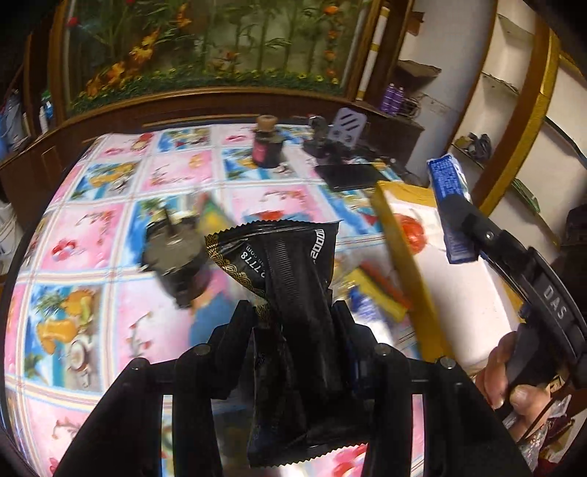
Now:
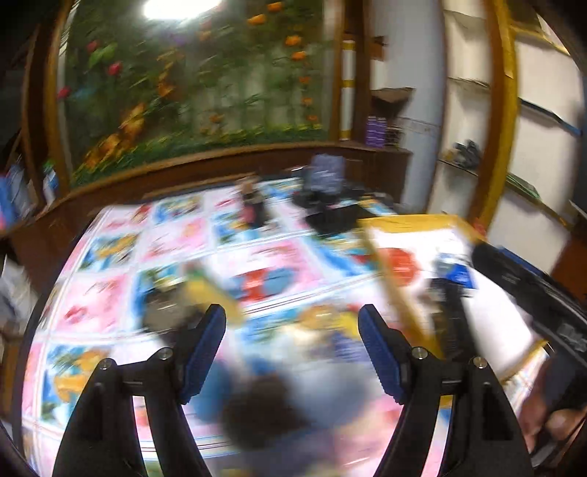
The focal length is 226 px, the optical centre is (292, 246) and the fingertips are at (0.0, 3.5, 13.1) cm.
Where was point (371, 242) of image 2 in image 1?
[384, 205]
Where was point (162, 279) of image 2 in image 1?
[163, 210]
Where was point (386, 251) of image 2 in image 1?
[397, 217]
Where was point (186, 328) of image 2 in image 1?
[194, 268]
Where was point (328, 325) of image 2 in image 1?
[342, 279]
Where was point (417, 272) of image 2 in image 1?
[425, 244]
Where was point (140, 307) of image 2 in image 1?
[137, 241]
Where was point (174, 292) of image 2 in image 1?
[181, 226]
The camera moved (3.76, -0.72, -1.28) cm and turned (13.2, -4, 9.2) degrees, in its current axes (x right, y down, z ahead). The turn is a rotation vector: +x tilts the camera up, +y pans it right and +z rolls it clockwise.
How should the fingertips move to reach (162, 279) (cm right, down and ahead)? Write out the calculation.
In image 1: (163, 210)
Lens distortion: too large to triangulate
Estimated depth ≈ 30.8 cm
Right of the camera ≈ -20.2 cm
Down from the camera ≈ 5.0 cm
From the fingertips = (right, down, depth) - fingertips = (-20.2, 5.0, 30.8) - (0.0, 3.5, 13.1) = (-20.2, 1.5, 17.7) cm
Between the fingers? no
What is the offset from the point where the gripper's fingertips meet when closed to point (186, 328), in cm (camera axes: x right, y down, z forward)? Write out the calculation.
In image 1: (194, 268)
Lens distortion: too large to triangulate
Estimated depth ≈ 18.1 cm
Right of the camera ≈ -9.7 cm
Down from the camera ≈ 7.5 cm
From the fingertips = (right, down, depth) - fingertips = (-9.7, 7.5, 18.1) - (0.0, 3.5, 13.1) = (-9.7, 4.0, 5.0) cm
Between the fingers? no
